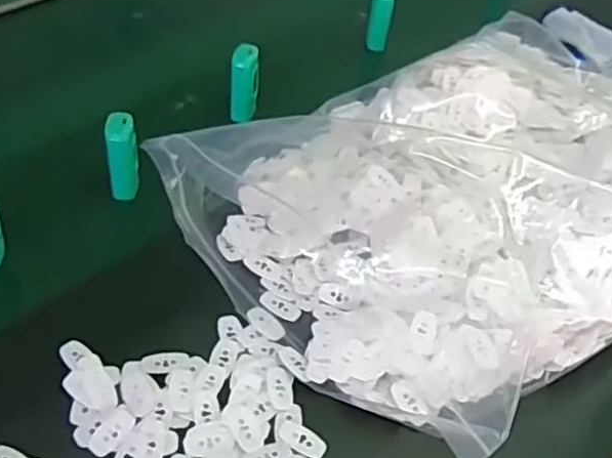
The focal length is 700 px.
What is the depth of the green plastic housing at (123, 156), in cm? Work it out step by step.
Opposite edges: (118, 111), (127, 201)
True span ≈ 7.4 cm
Span in the image = sqrt((127 - 118)^2 + (201 - 111)^2) = 90 px
Depth = focal length * true span / span in the image = 700 * 7.4 / 90 = 57.6 cm
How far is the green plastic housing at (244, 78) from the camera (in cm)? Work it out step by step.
Opposite edges: (245, 42), (244, 122)
True span ≈ 7.6 cm
Span in the image = sqrt((245 - 244)^2 + (122 - 42)^2) = 80 px
Depth = focal length * true span / span in the image = 700 * 7.6 / 80 = 66.5 cm
